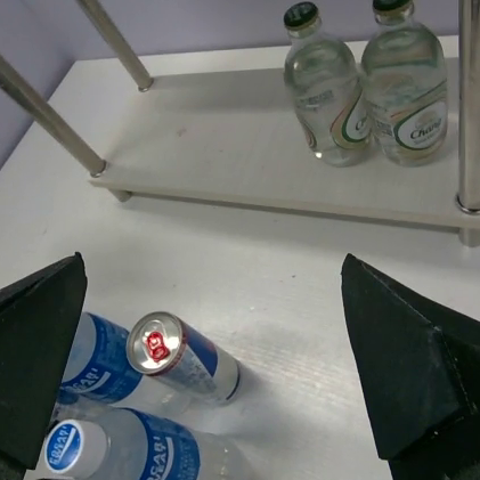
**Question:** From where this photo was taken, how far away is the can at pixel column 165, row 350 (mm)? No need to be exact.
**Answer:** 352mm

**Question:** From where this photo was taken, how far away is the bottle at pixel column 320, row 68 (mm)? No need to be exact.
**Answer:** 369mm

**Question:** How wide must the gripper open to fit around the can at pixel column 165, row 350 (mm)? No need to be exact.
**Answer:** 48mm

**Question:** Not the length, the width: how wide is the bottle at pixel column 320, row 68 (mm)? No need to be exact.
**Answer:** 61mm

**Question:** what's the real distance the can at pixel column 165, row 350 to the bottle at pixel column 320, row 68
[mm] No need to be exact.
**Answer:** 260mm

